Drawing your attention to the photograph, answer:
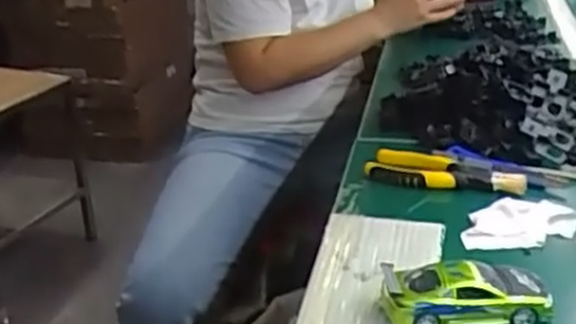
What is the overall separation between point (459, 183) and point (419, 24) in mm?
499

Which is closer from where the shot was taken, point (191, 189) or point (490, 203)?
point (490, 203)

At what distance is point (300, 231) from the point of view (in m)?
1.32

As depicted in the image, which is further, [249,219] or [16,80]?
[16,80]

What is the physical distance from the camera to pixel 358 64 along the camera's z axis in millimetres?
1448

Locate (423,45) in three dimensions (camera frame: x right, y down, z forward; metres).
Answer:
(0.235, -0.201, 1.314)

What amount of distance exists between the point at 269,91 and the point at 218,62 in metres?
0.13

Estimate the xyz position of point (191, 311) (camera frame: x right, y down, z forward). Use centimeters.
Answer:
(-14.2, 21.8, 110.7)

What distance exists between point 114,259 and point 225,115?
96.3cm

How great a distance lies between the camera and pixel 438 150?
873mm

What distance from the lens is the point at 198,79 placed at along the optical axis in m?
1.48

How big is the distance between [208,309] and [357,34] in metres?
0.50

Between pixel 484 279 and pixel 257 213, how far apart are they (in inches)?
30.36

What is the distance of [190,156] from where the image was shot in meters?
1.34

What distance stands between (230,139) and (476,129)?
0.57 meters

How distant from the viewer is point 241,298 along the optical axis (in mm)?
1178

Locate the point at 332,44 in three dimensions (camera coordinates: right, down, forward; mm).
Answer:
(73, -193, 1234)

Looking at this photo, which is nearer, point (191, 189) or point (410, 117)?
point (410, 117)

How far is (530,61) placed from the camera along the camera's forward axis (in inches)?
38.00

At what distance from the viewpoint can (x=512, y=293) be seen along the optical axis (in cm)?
59.0

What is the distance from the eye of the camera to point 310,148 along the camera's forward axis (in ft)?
4.41

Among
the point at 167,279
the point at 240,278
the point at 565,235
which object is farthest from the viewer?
the point at 240,278

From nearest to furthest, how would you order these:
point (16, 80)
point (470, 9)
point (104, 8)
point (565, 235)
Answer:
point (565, 235) → point (470, 9) → point (16, 80) → point (104, 8)
